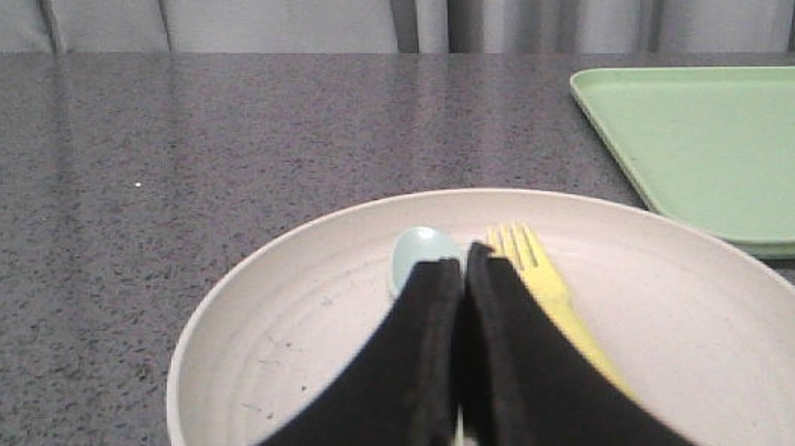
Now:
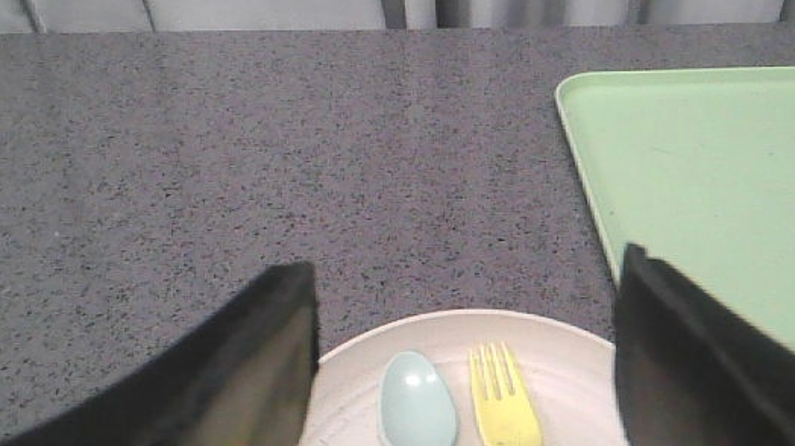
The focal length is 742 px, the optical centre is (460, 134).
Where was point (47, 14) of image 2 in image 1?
[69, 33]
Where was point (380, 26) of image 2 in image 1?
[393, 50]
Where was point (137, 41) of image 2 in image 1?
[154, 60]
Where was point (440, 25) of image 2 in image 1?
[453, 50]
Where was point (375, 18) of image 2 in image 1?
[389, 43]
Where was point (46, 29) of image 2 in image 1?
[65, 48]
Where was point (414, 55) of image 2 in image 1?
[428, 68]
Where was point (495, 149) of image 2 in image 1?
[510, 121]
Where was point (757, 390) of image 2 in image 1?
on the gripper
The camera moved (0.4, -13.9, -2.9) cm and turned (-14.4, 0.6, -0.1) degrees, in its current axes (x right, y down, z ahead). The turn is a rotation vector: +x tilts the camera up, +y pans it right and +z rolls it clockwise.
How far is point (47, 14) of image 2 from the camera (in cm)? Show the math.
Match in image 1: (69, 33)
Lens distortion: small
Corrected for the turn = (69, 33) rotated by (14.4, -0.6, 0.1) degrees = (31, -170)
Shift in y = -170 - 14 = -184 px
Pixels from centre = -170 - 134 = -304 px
Depth = (focal length * move down - pixels from centre * move ahead) / shift = (742 * (-13.9) - (-304) * (-2.9)) / (-184) = (-10313.8 - 881.6) / (-184) = -11195.4 / (-184) = 60.8 cm
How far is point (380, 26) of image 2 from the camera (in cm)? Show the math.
Match in image 1: (393, 50)
Lens distortion: small
Corrected for the turn = (393, 50) rotated by (14.4, -0.6, 0.1) degrees = (381, -149)
Shift in y = -149 - 26 = -175 px
Pixels from centre = -149 - 134 = -283 px
Depth = (focal length * move down - pixels from centre * move ahead) / shift = (742 * (-13.9) - (-283) * (-2.9)) / (-175) = (-10313.8 - 820.7) / (-175) = -11134.5 / (-175) = 63.6 cm
